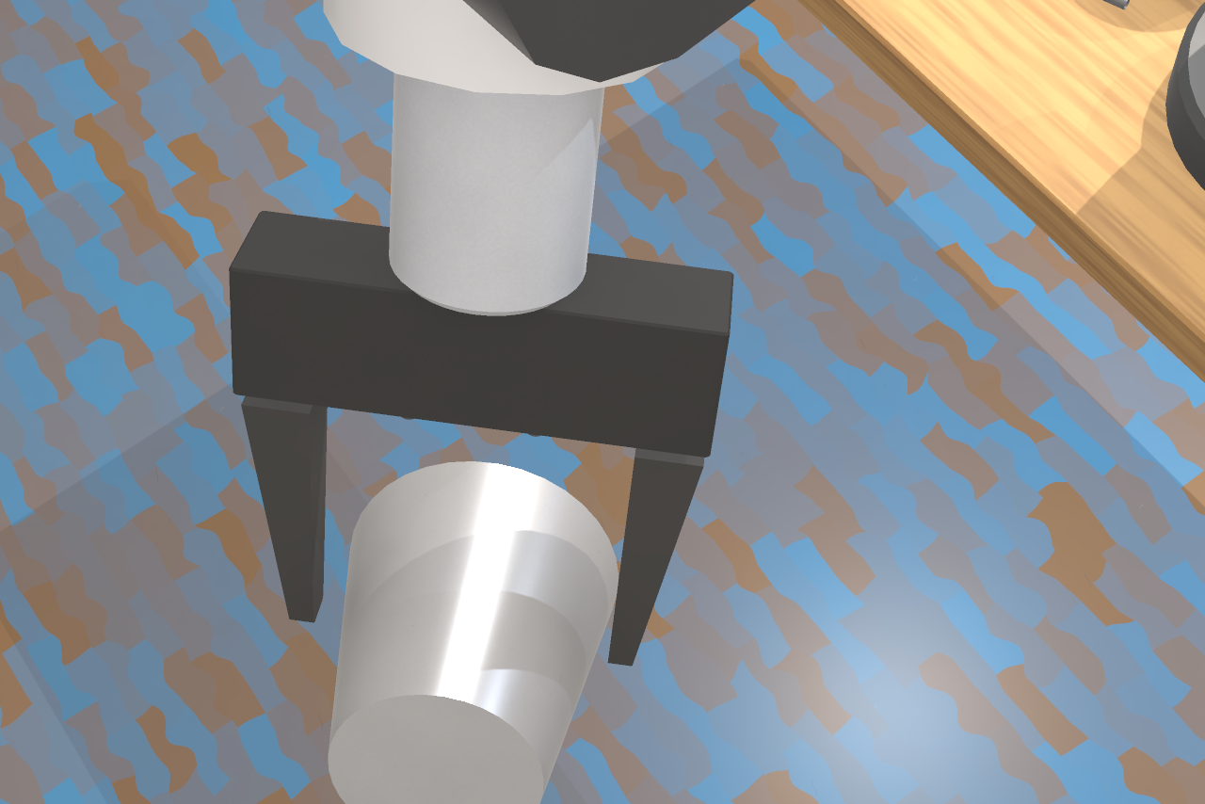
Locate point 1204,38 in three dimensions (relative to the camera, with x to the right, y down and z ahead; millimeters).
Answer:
(273, -165, 789)

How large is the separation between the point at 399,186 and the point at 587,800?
1216mm

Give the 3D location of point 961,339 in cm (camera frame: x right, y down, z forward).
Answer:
(36.2, -6.3, 175.2)

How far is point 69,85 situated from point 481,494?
164.4cm

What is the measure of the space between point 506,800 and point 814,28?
5.171 feet

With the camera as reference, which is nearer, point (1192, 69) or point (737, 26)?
point (1192, 69)

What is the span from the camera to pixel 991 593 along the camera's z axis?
1623 mm

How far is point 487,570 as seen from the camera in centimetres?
51.0

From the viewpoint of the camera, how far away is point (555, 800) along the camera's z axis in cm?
156.9

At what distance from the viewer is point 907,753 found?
1.559 meters

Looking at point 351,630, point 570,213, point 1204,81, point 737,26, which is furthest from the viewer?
point 737,26

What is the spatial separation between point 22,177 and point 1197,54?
1497 mm

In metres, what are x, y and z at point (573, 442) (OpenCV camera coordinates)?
(-0.029, 0.041, 1.737)

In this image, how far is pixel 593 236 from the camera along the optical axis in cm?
185.1

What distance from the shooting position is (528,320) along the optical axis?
1.439 feet

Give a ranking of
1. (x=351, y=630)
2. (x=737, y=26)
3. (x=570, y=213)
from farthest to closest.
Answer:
(x=737, y=26), (x=351, y=630), (x=570, y=213)

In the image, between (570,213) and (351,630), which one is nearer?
(570,213)

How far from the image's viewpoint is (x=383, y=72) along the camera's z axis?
6.504 feet

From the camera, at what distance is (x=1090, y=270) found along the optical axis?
806 millimetres

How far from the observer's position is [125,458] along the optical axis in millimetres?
1777

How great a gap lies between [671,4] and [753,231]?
4.827 ft

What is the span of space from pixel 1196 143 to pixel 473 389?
1.490 feet
